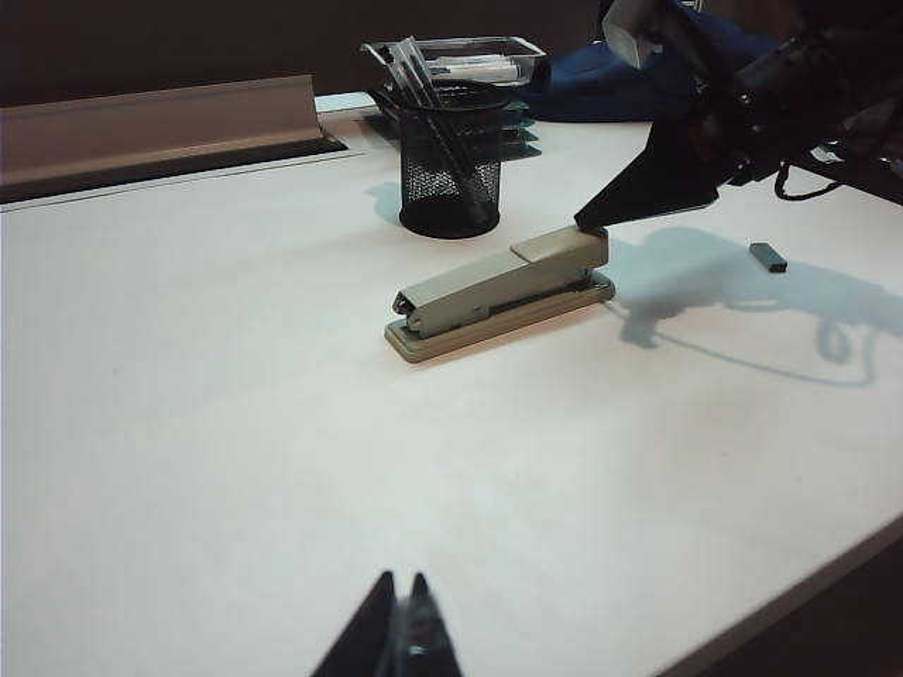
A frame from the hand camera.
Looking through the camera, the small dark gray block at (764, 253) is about 47.6 cm away.
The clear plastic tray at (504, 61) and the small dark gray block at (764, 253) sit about 35.3 cm from each other.
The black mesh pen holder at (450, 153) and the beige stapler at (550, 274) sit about 13.7 cm from each other.
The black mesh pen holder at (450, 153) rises 9.6 cm from the table.
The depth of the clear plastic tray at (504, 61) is 67.6 cm.
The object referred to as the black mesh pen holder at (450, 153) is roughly 12.6 cm long.
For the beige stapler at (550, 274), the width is 4.6 cm.
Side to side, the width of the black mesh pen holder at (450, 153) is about 7.5 cm.
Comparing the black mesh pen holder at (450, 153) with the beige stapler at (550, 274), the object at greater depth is the black mesh pen holder.
